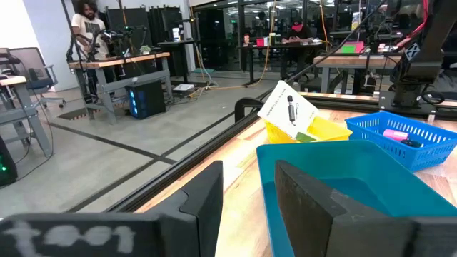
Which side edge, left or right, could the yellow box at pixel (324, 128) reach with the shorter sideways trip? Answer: right
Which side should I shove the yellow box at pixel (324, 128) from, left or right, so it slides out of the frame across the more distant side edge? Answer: right
